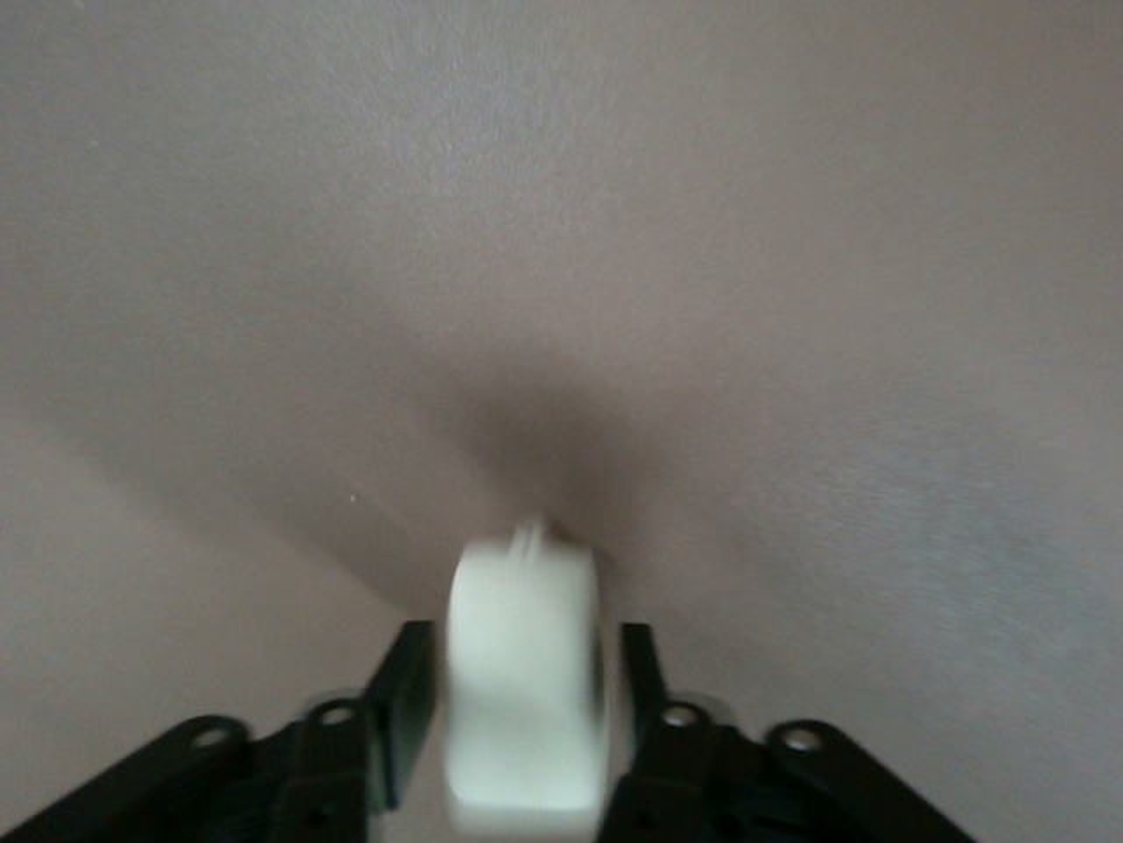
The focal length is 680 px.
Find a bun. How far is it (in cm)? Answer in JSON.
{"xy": [522, 633], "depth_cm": 14.0}
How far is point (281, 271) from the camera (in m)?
0.162
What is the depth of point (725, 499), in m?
0.166
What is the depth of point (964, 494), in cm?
16.1
